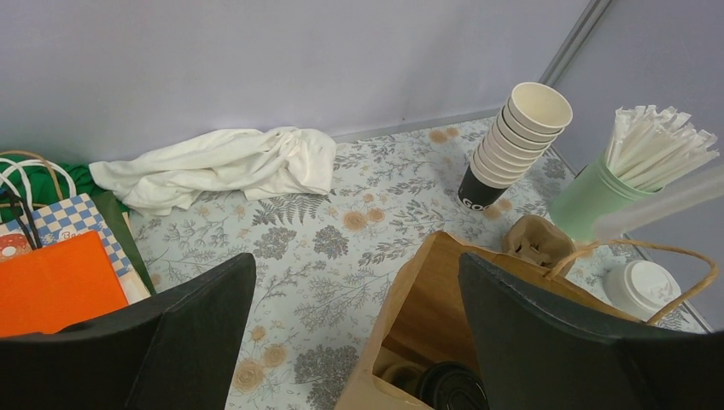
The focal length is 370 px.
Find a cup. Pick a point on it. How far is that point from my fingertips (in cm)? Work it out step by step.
Where the fingertips would meet: at (358, 255), depth: about 14.9 cm
Cup: at (541, 110), depth: about 52.6 cm
Forward = object depth - fingertip depth = 52.6 - 14.9 = 37.7 cm
Right of the fingertips: about 25.9 cm
Down from the fingertips: about -16.1 cm
Total distance = sqrt(forward^2 + right^2 + down^2) = sqrt(37.7^2 + 25.9^2 + (-16.1)^2) = 48.5 cm
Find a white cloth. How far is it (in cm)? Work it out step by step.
Location: (275, 162)
Edges: (99, 185), (335, 153)
Size in the image = sqrt((335 - 99)^2 + (185 - 153)^2) = 238 px
Actual size: about 38.3 cm
Distance = focal length * actual size / size in the image = 370 * 38.3 / 238 = 59.5 cm
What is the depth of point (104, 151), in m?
0.578
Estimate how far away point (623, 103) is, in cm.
73.5
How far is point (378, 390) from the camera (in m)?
0.223
